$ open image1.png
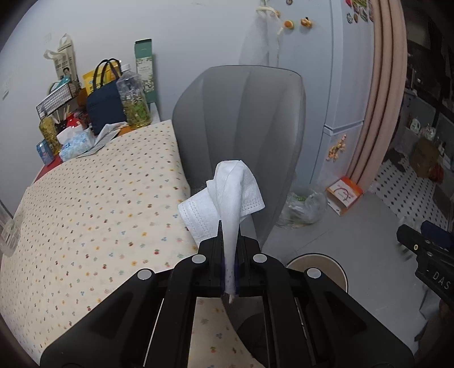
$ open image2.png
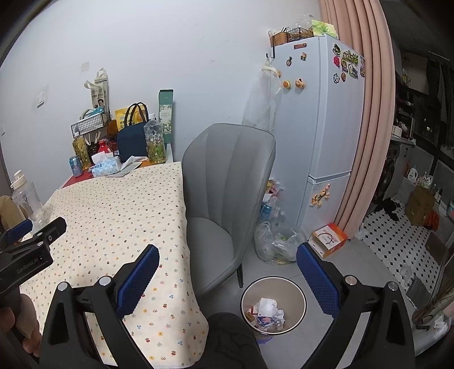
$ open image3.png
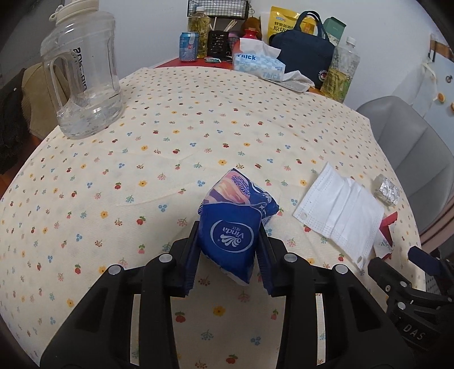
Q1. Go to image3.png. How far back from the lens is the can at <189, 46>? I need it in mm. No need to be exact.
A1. Depth: 444mm.

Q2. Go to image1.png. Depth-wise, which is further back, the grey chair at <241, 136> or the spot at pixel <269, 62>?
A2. The spot at pixel <269, 62> sits farther back.

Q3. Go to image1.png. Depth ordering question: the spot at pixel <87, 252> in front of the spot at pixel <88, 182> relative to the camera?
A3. Yes

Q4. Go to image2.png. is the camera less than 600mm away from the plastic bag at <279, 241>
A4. No

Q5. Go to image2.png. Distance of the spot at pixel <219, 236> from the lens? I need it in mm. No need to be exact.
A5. Approximately 787mm.

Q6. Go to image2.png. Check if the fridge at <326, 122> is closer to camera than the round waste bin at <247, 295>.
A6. No

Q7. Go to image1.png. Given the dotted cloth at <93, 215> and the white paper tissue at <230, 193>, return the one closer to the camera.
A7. Looks like the white paper tissue.

